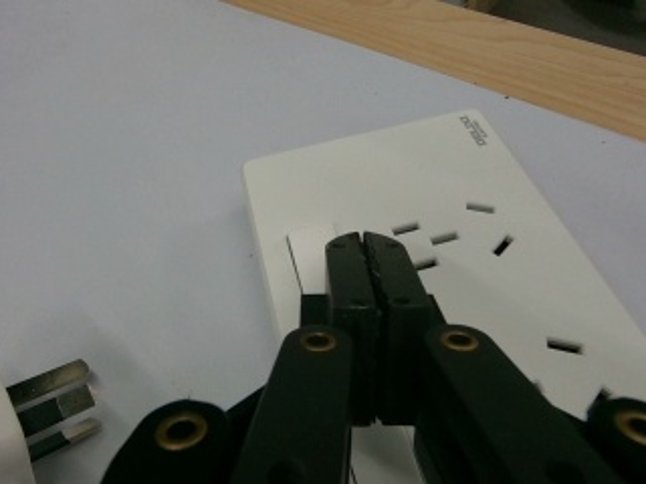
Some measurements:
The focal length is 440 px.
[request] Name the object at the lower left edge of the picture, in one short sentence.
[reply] It is a plug with metal prongs.
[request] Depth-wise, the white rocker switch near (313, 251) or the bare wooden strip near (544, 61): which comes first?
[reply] The white rocker switch
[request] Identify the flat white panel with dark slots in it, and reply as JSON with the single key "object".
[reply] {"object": "wall socket plate"}
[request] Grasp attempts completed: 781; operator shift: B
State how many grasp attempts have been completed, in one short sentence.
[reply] 781 grasp attempts have been completed.
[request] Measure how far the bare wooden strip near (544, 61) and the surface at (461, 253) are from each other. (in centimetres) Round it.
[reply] 18 centimeters
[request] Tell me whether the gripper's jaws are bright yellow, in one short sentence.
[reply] No, the gripper's jaws are black.
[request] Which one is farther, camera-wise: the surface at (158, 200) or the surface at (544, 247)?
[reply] The surface at (158, 200)
